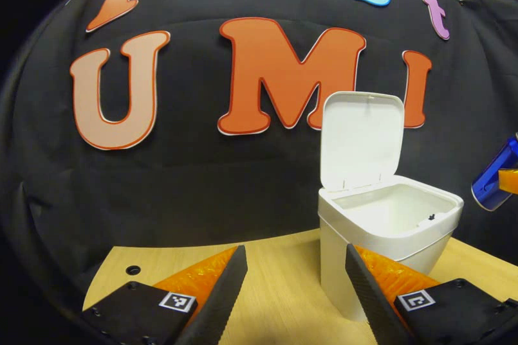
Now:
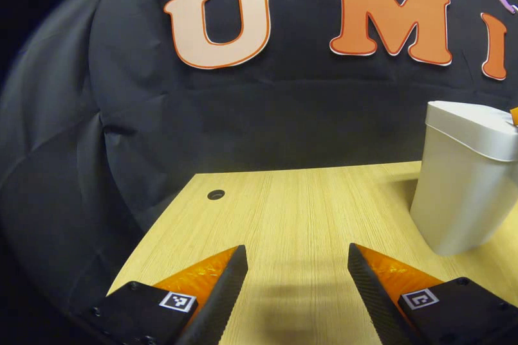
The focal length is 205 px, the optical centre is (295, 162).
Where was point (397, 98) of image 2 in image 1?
[296, 172]
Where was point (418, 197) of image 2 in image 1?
[322, 277]
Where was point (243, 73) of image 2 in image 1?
[135, 157]
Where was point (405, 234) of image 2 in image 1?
[314, 311]
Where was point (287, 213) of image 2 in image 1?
hidden
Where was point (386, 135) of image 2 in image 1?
[289, 209]
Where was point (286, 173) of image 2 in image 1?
[192, 251]
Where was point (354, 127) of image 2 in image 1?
[252, 206]
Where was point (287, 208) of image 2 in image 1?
hidden
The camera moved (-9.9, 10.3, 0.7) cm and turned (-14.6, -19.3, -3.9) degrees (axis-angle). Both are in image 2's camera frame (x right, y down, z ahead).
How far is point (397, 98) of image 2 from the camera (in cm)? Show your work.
Match in image 1: (296, 172)
Lens distortion: too large to triangulate
Estimated depth ≈ 50.0 cm
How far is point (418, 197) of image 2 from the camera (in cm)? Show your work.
Match in image 1: (322, 277)
Lens distortion: too large to triangulate
Estimated depth ≈ 39.6 cm
